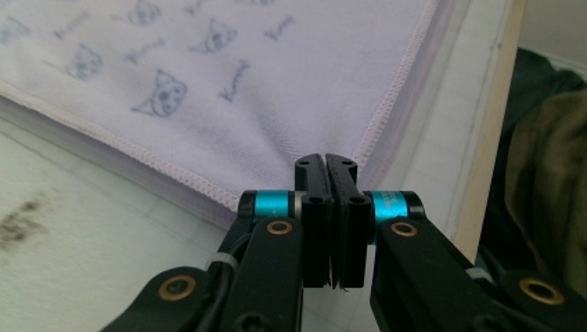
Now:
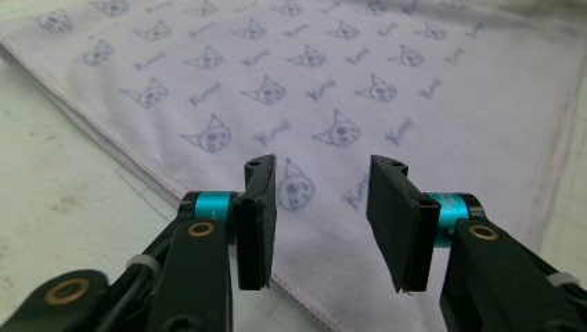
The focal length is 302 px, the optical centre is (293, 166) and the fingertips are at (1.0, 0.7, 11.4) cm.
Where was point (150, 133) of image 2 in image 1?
[11, 67]
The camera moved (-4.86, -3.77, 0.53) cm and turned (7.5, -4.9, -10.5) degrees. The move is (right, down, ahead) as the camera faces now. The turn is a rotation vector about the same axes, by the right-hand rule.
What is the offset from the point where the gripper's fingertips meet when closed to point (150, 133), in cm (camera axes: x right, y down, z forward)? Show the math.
Match in image 1: (11, 67)
Lens distortion: small
Without the rotation = (11, 67) rotated by (-7.5, 4.9, 10.5) degrees = (82, 72)
Parallax in x = 82 − 150 = -68 px
Pixels from centre = 82 − 293 = -211 px
Depth = (focal length × move right − pixels from centre × move ahead) / parallax = (302 × (-4.86) − (-211) × 0.53) / (-68) = (-1467.72 − (-111.83)) / (-68) = -1355.89 / (-68) = 19.9 cm
Right of the camera = (x − centre x) × depth / focal length = (150 − 293) × 19.9 / 302 = -9.4 cm
Down from the camera = (y − centre y) × depth / focal length = (133 − 166) × 19.9 / 302 = -2.2 cm
Offset = (right, down, depth) − fingertips = (-9.4, -2.2, 19.9) − (1.0, 0.7, 11.4) = (-10.4, -2.9, 8.5) cm
Between the fingers? no
